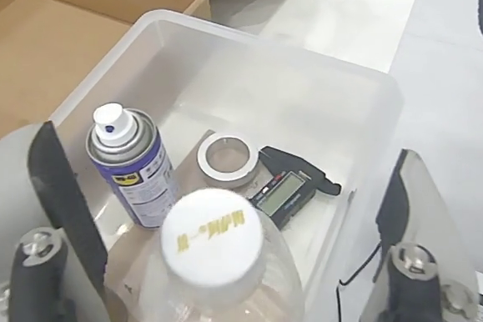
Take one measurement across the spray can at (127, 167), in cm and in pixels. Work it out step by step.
Actual size ~ 4.0 cm
Edge pixels: (107, 182), (161, 144)
Apparent size = sqrt((161 - 107)**2 + (182 - 144)**2) = 66 px
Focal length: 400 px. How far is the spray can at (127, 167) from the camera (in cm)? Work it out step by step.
Depth = focal length * actual size / apparent size = 400 * 4.0 / 66 = 24.2 cm
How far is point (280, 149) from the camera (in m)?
0.344
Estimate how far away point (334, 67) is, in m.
0.265
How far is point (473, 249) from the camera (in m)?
0.974
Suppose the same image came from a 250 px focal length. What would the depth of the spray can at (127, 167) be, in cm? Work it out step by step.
Depth = focal length * actual size / apparent size = 250 * 4.0 / 66 = 15.2 cm
